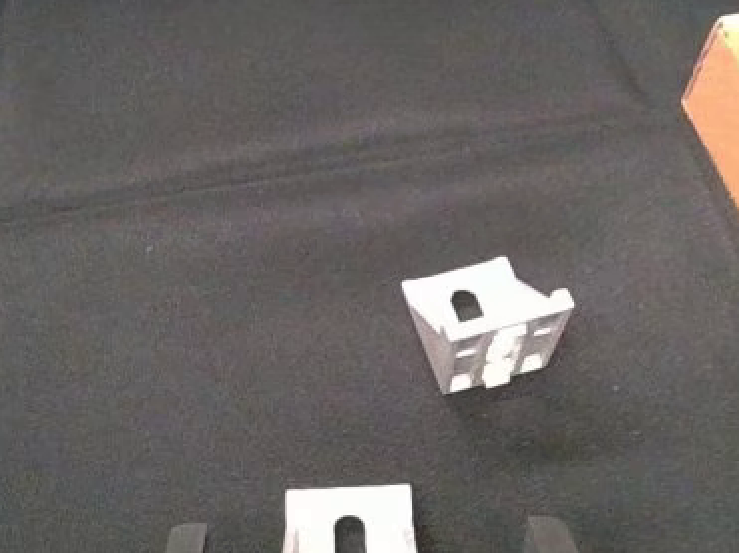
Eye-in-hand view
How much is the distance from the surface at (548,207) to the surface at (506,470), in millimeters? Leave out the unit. 95
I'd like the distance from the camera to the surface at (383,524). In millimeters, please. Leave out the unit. 213
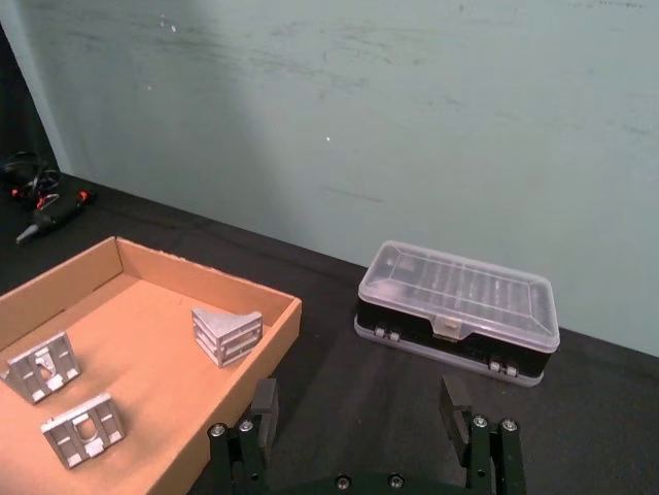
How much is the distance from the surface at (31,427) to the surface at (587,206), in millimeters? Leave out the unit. 651
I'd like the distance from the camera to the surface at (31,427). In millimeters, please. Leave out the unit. 257
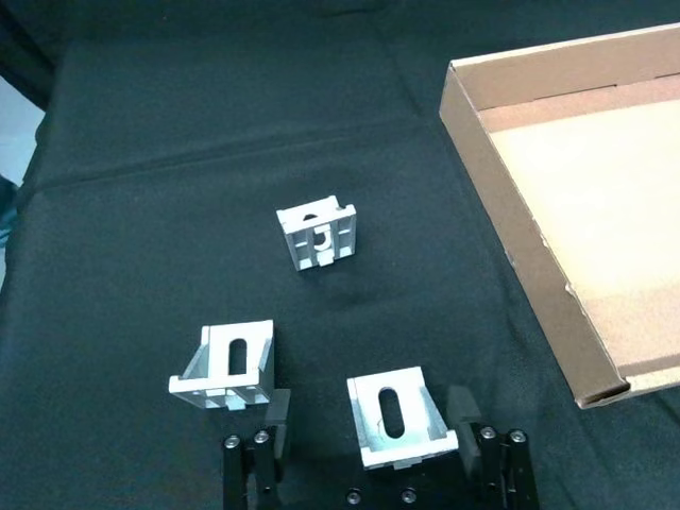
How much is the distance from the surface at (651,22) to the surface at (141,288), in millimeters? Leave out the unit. 423
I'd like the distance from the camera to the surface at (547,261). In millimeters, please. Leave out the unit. 190
